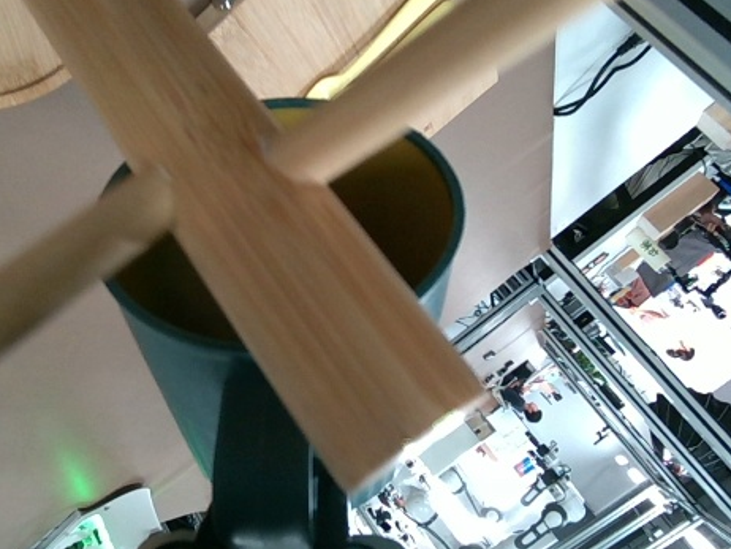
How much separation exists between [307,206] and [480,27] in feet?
0.104

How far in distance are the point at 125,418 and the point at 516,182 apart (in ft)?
2.346

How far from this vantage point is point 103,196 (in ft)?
0.291

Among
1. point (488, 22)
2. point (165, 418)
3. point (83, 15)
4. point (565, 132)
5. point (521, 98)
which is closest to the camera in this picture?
point (488, 22)

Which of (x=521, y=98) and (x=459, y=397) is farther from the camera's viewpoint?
(x=521, y=98)

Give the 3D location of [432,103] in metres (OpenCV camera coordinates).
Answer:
(0.008, -0.021, 0.079)

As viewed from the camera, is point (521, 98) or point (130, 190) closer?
point (130, 190)

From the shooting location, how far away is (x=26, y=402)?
0.605 m

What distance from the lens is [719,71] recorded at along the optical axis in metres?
0.435

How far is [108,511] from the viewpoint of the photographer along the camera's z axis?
1.031 m

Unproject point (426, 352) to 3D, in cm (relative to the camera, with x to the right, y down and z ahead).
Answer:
(0.8, 1.0, 7.9)

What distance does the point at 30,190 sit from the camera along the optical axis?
0.394 meters

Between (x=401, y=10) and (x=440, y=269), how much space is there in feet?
1.276

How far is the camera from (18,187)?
385 millimetres

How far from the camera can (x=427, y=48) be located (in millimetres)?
76

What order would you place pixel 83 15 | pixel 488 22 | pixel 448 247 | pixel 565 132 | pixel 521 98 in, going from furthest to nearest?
pixel 565 132 > pixel 521 98 > pixel 448 247 > pixel 83 15 > pixel 488 22

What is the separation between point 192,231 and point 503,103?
72.8 centimetres

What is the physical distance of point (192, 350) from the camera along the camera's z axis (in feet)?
0.360

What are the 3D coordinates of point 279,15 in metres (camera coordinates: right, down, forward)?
(-0.055, -0.164, 0.391)

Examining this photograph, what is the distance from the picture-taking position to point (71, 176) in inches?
16.03

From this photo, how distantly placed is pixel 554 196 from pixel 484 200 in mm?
344

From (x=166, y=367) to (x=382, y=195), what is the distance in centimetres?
6.7
